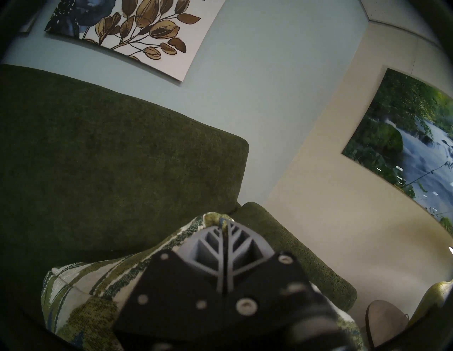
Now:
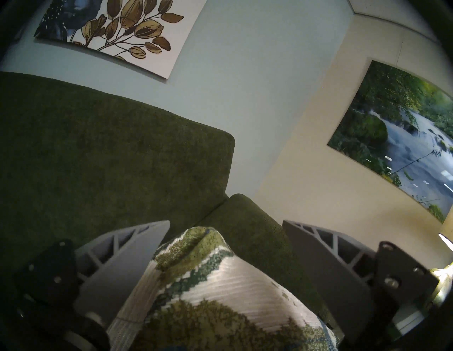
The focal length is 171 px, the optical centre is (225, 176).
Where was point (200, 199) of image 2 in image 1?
[211, 206]
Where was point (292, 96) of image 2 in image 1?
[307, 102]
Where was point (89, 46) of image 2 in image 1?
[103, 44]
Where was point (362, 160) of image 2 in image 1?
[376, 170]
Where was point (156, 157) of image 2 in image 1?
[168, 161]
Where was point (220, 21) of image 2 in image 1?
[237, 24]
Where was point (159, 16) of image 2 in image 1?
[176, 16]
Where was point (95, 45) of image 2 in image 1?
[109, 43]
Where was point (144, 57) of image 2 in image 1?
[158, 58]
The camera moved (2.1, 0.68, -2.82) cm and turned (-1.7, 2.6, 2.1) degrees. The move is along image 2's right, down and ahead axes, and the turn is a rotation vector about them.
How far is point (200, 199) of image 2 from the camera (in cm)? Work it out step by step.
Match in image 1: (211, 206)
Lens distortion: small
Corrected for the turn = (211, 206) rotated by (1.7, -2.6, -2.1) degrees = (204, 202)
Disparity in x = 204 - 200 = 4 px, too small to triangulate
Depth ≈ 64.8 cm
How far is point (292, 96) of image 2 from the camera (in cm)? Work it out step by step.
Match in image 1: (307, 102)
Lens distortion: small
Corrected for the turn = (307, 102) rotated by (1.7, -2.6, -2.1) degrees = (296, 95)
Disparity in x = 296 - 292 = 4 px, too small to triangulate
Depth ≈ 128.3 cm
